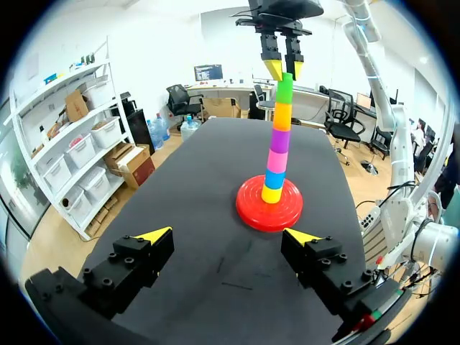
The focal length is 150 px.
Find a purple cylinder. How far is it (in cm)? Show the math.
Location: (280, 138)
Endpoints: (271, 140), (289, 142)
Size in the image = sqrt((289 - 271)^2 + (142 - 140)^2) = 18 px
Actual size ≈ 3.5 cm
Distance = focal length * actual size / size in the image = 150 * 3.5 / 18 = 29.2 cm
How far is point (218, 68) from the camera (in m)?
2.404
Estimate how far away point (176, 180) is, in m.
0.492
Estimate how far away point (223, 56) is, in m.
2.326
